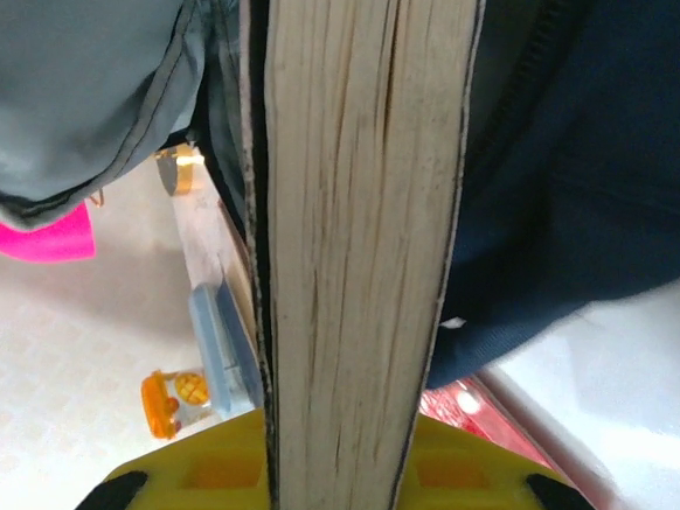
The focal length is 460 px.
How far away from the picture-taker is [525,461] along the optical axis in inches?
2.67

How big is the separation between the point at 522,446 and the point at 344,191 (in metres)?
0.20

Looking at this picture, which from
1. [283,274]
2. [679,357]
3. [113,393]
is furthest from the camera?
[113,393]

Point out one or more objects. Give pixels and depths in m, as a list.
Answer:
- portrait book (360, 198): 0.050 m

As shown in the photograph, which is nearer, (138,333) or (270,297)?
(270,297)

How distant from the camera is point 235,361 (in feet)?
1.93

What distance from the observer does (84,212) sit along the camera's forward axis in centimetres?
56.6

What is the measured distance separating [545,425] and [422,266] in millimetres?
193

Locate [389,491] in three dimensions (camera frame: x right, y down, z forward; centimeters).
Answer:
(0.6, 3.0, 5.9)

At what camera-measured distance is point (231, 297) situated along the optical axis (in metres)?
0.56

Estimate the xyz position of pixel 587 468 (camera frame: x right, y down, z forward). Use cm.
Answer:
(10.4, 9.0, 19.4)

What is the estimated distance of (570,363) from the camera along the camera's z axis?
0.19 m

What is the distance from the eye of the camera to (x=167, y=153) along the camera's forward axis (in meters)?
0.66

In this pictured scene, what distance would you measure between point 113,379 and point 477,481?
81.9 cm

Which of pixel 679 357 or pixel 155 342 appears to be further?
pixel 155 342

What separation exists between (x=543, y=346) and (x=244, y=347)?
16.50 inches

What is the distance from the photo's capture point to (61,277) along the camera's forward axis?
0.75 m

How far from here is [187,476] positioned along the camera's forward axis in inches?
2.56
